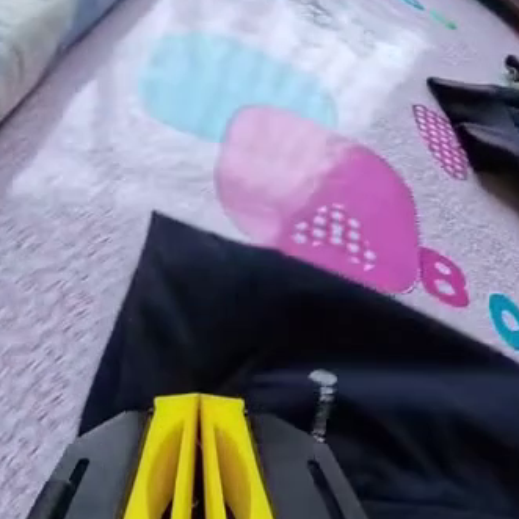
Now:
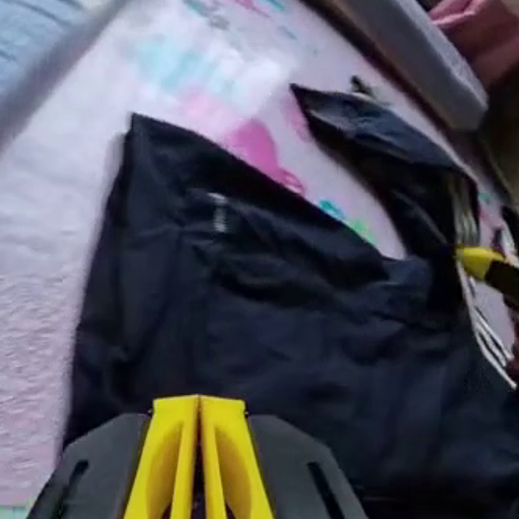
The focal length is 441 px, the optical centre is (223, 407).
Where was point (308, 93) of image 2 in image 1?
[455, 93]
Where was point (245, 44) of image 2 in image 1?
[352, 28]
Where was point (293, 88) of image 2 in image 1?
[433, 86]
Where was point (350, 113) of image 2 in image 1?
out of view
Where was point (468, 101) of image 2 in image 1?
out of view
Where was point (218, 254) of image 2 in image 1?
out of view
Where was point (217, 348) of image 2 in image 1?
out of view
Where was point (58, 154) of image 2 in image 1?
out of view
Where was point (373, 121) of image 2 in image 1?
out of view
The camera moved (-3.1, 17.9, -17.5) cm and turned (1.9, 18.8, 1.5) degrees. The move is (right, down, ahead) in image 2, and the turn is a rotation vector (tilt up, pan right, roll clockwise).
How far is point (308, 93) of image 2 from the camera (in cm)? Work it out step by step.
In image 1: (455, 93)
Lens distortion: too large to triangulate
Estimated depth: about 54.5 cm
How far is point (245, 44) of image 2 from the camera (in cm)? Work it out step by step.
In image 1: (352, 28)
Lens distortion: too large to triangulate
Estimated depth: about 53.8 cm
